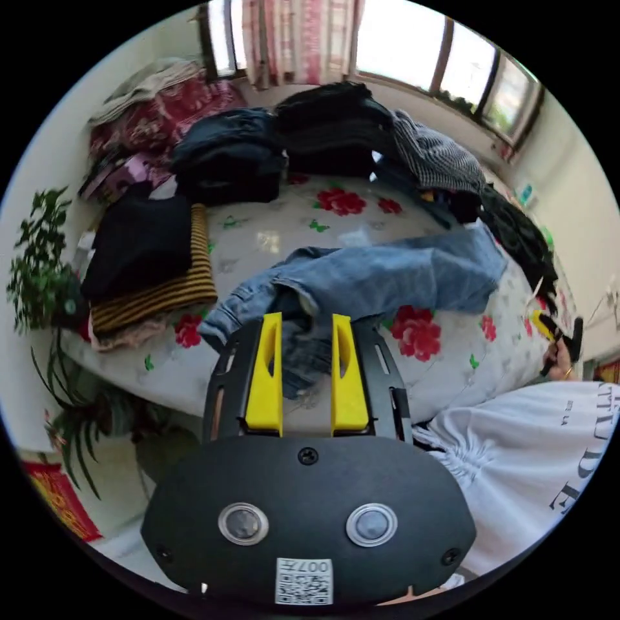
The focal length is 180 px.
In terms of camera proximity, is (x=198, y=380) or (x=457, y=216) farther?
(x=457, y=216)

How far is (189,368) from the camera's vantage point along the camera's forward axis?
30.4 cm

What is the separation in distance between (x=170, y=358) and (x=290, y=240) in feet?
1.25

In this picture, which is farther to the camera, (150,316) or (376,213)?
(376,213)

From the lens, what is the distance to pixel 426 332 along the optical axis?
0.36 m

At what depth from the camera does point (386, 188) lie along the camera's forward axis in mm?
524

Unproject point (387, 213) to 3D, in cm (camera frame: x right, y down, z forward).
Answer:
(23.0, -31.1, 47.6)

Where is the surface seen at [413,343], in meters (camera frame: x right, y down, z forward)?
(0.218, 0.060, 0.353)

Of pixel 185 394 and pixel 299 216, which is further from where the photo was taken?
pixel 299 216

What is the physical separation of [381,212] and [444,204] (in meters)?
0.25

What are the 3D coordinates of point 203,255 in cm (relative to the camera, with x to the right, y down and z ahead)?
(-23.8, -13.1, 34.2)

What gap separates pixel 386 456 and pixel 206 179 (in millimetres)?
669

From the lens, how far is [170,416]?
84.3cm

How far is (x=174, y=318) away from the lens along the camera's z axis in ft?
1.11

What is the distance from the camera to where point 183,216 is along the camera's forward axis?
284mm

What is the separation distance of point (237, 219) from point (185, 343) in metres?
0.34

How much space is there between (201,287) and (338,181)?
54.4 centimetres

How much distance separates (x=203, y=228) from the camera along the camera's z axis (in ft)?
1.24

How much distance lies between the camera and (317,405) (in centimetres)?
30.4

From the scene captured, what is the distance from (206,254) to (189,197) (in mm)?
274

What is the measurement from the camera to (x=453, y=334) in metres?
0.36
